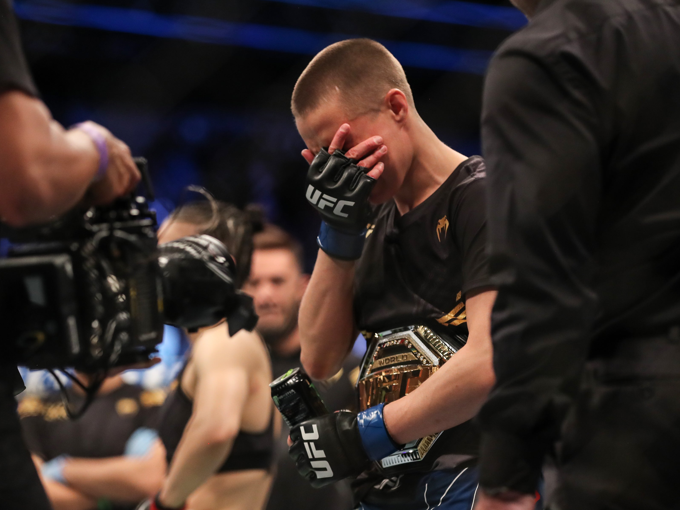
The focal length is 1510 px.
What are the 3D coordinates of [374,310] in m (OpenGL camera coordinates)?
(0.06, -0.10, -2.81)

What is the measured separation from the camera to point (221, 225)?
4688 millimetres

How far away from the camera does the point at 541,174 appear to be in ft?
5.24

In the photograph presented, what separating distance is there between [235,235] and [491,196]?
305 cm

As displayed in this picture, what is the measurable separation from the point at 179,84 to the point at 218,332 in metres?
2.13

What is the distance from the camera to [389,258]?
283cm

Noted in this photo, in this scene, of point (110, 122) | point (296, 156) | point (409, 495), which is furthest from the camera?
point (296, 156)

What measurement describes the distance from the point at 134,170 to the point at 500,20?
15.7 ft

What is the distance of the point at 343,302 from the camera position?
2.92 meters

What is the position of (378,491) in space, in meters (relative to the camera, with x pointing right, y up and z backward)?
(0.07, -0.43, -2.74)

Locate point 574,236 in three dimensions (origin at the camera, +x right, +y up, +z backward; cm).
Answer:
(25, 2, -162)

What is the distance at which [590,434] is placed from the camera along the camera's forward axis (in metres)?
1.63

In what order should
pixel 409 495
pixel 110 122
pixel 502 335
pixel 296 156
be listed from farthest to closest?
pixel 296 156 → pixel 110 122 → pixel 409 495 → pixel 502 335

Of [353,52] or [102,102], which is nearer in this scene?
[353,52]

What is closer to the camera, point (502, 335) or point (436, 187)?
point (502, 335)

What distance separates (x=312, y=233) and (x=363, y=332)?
17.5ft

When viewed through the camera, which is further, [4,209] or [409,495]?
[409,495]

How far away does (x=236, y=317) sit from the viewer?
2557 mm

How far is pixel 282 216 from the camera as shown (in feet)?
26.4

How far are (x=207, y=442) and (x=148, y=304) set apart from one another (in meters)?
2.29

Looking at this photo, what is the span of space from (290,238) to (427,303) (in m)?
3.10

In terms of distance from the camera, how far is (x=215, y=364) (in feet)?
15.3

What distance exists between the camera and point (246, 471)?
15.7 ft
